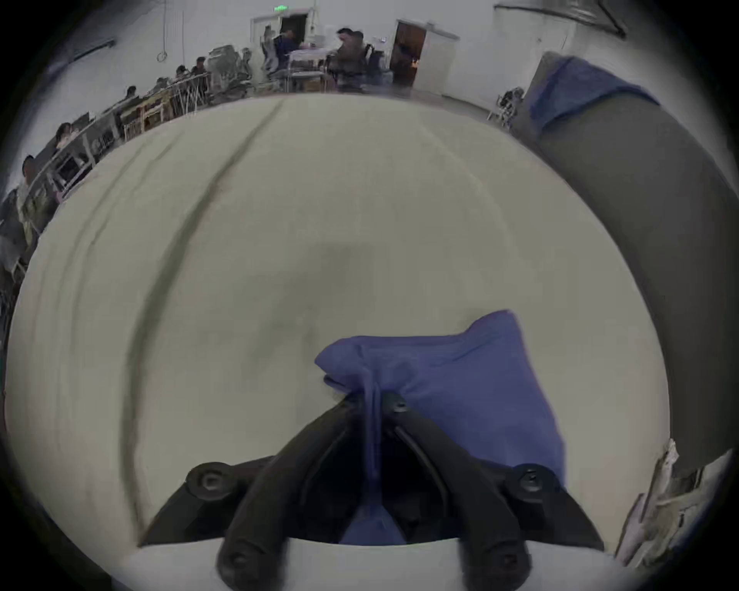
Query: Of the two, pixel (363, 192) and pixel (254, 321), which one is farther back?
Result: Pixel (363, 192)
Query: depth of pixel (215, 339)
Answer in meters.
Result: 0.121m
Query: what is distance of pixel (526, 204) to the camera
Answer in meters.
Result: 0.287m
